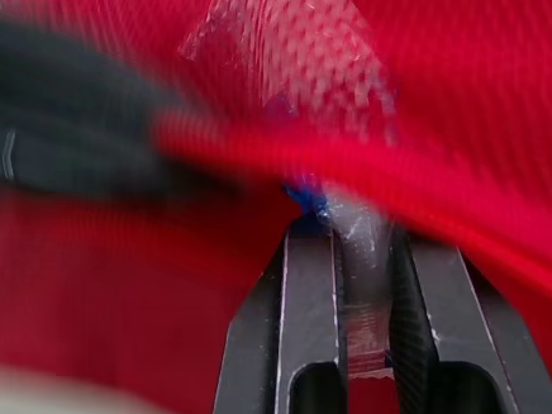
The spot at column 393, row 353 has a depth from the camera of 76 mm.
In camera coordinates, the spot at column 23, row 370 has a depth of 141 mm.
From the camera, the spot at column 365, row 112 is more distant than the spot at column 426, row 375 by 21 mm.
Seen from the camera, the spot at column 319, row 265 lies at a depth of 71 mm.
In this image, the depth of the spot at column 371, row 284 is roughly 79 mm.
